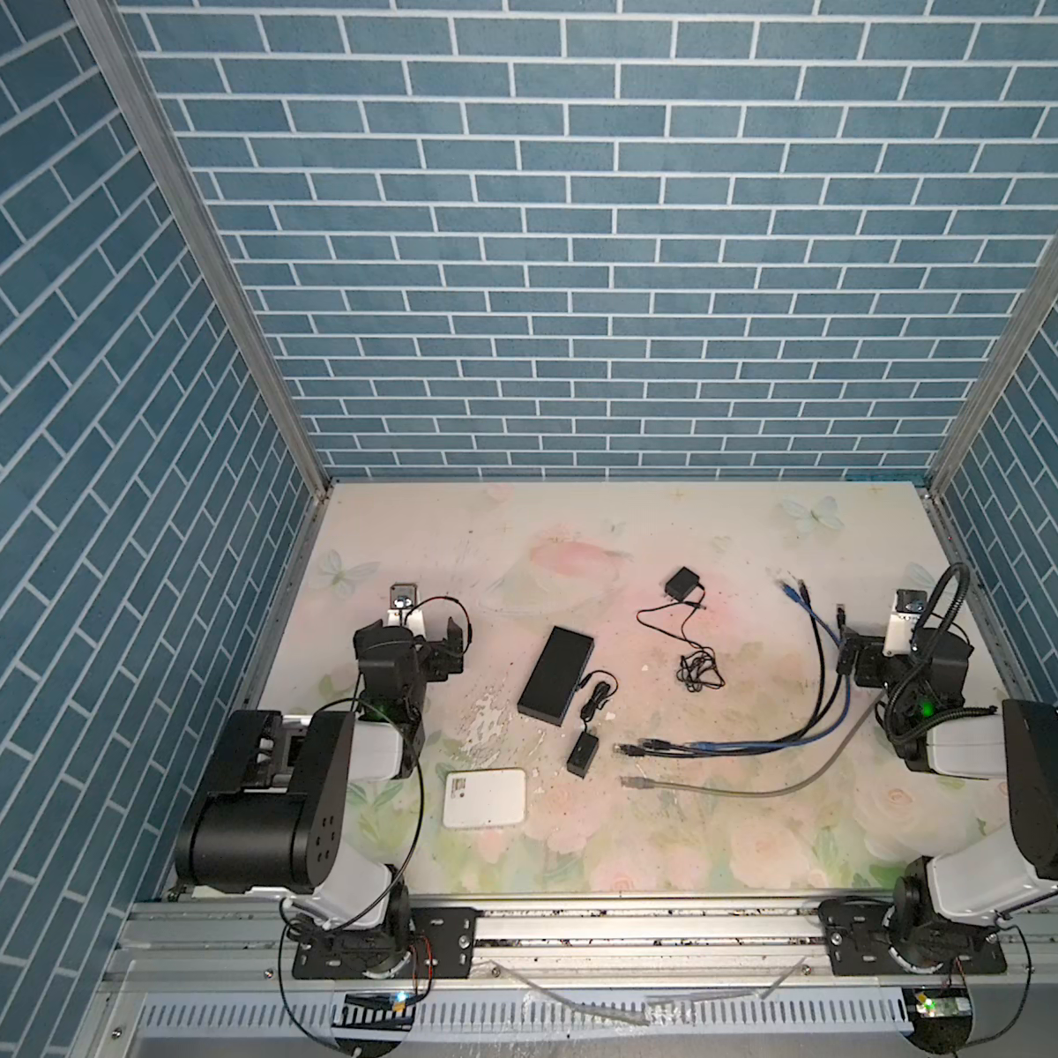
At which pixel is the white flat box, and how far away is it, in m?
(471, 796), 0.844 m
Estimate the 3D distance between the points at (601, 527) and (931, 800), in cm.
65.3
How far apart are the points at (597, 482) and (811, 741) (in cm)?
61.9
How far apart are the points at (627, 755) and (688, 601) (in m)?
0.280
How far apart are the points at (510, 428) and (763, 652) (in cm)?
59.6
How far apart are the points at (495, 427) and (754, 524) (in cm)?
50.5
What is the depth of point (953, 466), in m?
1.241
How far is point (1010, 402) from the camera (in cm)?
108.1
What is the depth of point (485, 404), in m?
1.145
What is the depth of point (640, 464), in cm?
125.9
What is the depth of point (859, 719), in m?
0.934
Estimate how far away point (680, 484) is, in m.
1.250
